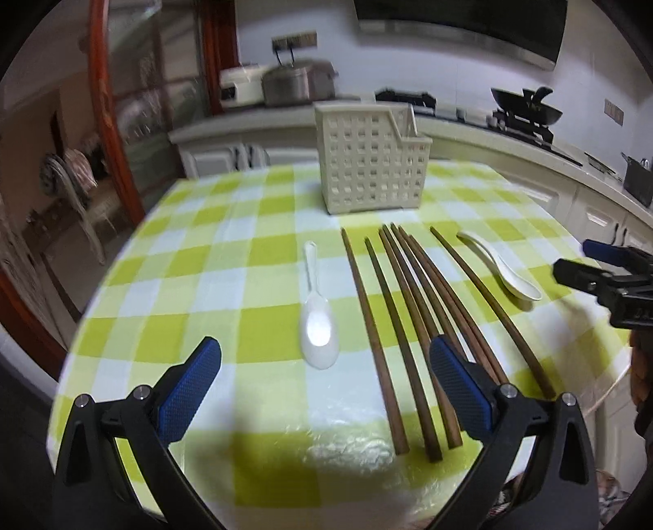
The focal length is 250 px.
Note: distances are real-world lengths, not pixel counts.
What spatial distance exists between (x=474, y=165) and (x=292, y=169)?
1.528 ft

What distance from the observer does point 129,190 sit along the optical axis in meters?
0.816

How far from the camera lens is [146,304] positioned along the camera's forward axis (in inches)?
9.18

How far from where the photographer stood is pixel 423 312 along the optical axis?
21.2 cm

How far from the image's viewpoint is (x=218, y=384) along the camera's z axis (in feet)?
0.559

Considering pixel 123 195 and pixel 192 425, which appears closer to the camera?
pixel 192 425

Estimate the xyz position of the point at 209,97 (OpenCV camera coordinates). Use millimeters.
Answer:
(-675, -992, 1098)

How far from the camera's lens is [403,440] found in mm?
134

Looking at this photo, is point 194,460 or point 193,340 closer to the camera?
point 194,460

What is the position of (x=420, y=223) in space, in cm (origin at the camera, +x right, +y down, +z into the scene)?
(12.9, -6.2, 32.5)

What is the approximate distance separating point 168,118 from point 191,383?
139.2cm

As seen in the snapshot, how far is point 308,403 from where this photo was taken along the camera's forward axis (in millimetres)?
161

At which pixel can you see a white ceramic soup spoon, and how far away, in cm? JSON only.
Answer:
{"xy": [502, 264], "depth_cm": 23.6}

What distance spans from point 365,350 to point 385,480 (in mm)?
103

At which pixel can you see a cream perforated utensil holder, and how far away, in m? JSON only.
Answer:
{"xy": [374, 159], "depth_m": 0.297}

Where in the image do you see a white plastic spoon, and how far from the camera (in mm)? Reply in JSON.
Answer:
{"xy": [318, 321], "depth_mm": 192}

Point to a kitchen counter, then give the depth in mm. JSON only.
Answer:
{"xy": [508, 142], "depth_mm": 469}

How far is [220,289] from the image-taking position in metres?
0.248

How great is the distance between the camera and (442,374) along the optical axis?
92 millimetres

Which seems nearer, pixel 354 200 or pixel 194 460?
pixel 194 460

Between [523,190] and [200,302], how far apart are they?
31.79 inches
